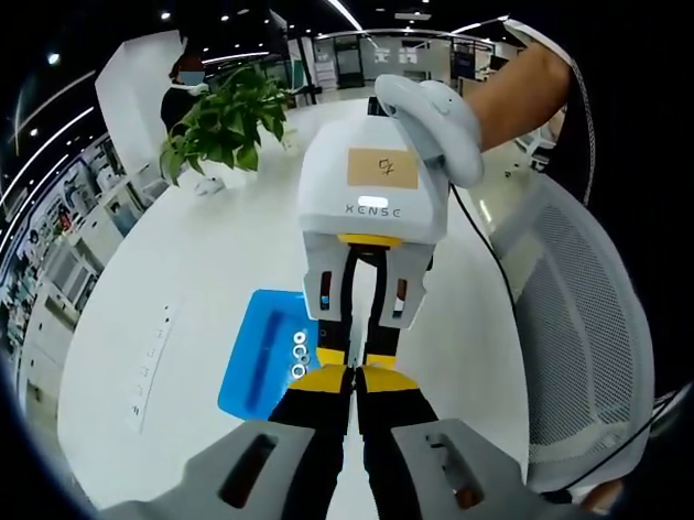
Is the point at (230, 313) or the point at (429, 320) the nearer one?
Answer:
The point at (429, 320) is closer to the camera.
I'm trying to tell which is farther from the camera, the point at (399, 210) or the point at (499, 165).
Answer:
I'd go with the point at (499, 165).
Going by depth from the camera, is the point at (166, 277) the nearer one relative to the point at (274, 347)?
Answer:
nope
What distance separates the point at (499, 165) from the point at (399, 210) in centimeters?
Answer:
268.3 centimetres
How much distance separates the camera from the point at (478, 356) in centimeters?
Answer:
24.3 centimetres or so.
